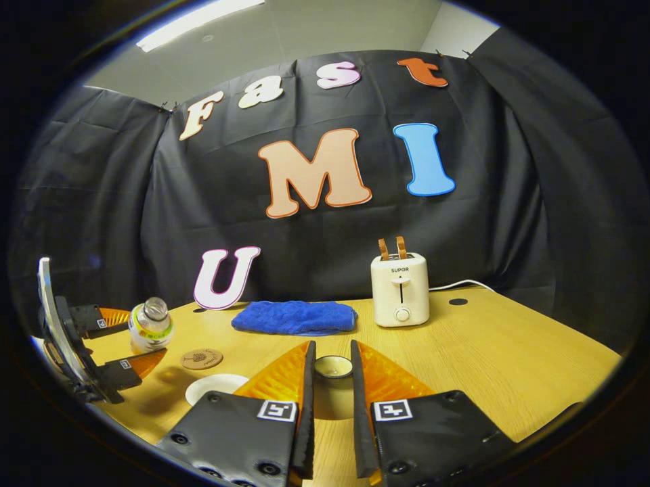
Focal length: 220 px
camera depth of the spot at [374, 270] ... 0.47m.
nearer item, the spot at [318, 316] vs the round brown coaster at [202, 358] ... The round brown coaster at [202, 358].
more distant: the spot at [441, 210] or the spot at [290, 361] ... The spot at [441, 210].
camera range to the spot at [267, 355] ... 0.38m.
